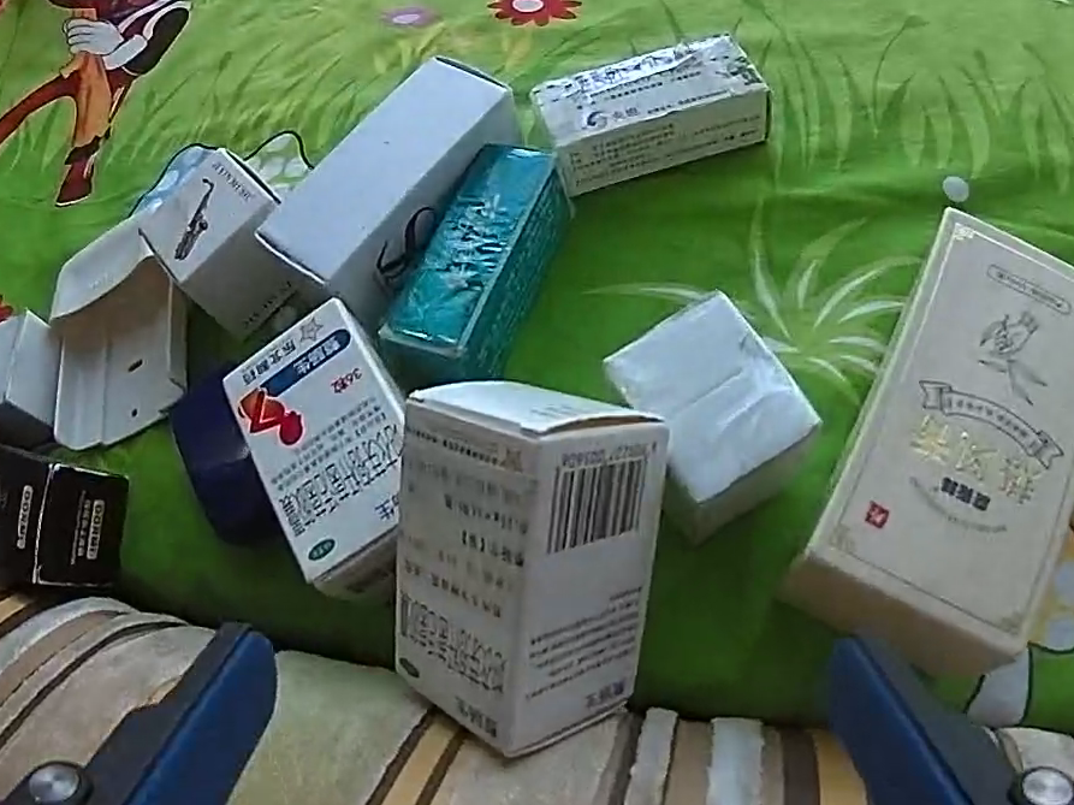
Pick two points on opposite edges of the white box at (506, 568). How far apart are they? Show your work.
Physical span ~ 5.4 cm
Endpoints: (398, 555), (648, 585)
Span in pixels = sqrt((648 - 398)**2 + (585 - 555)**2) = 252 px
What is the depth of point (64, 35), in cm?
32.1
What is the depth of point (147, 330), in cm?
24.9
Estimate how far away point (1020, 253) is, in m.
0.149
